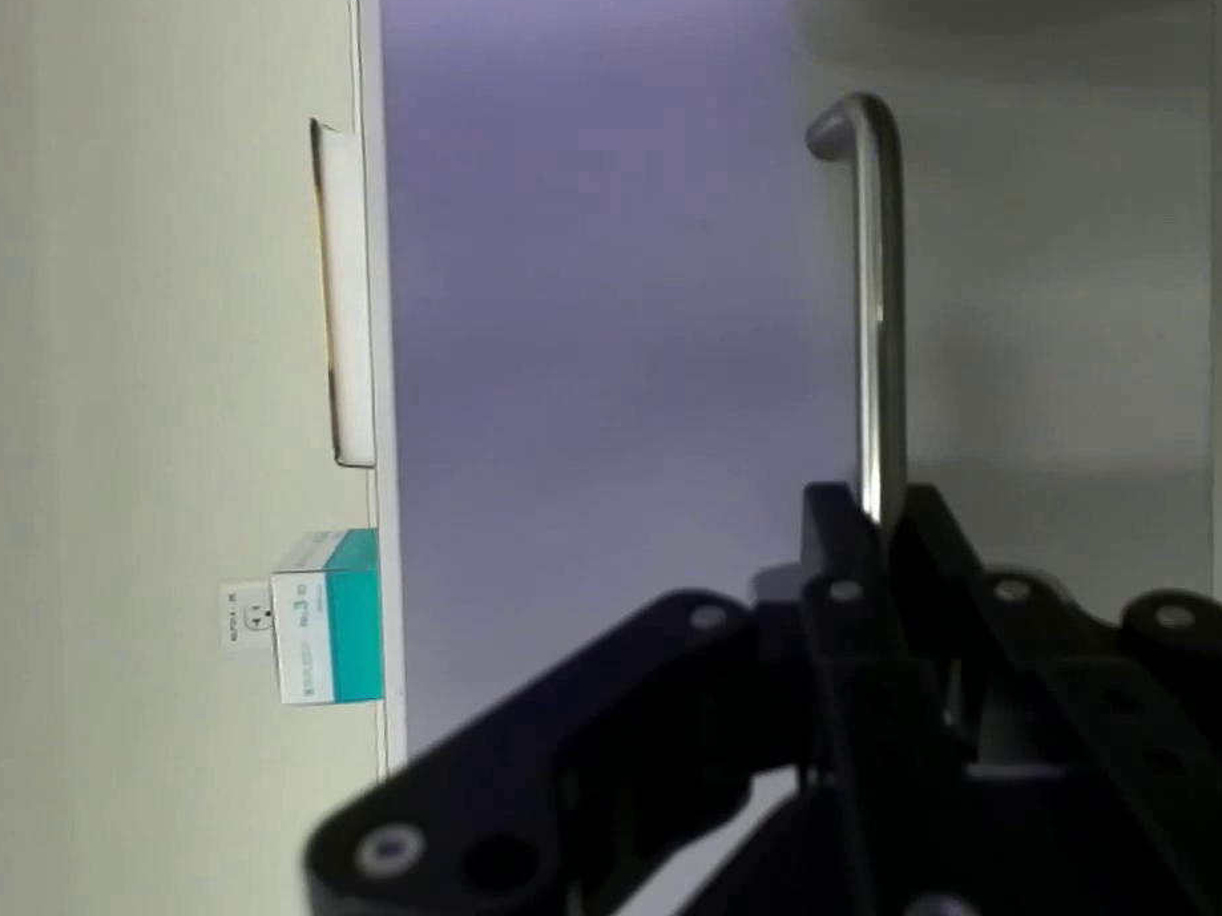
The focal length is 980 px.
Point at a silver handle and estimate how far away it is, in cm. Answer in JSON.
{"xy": [853, 133], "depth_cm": 16.7}
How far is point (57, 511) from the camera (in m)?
1.01
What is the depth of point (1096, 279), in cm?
18.9
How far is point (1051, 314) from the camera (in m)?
0.19
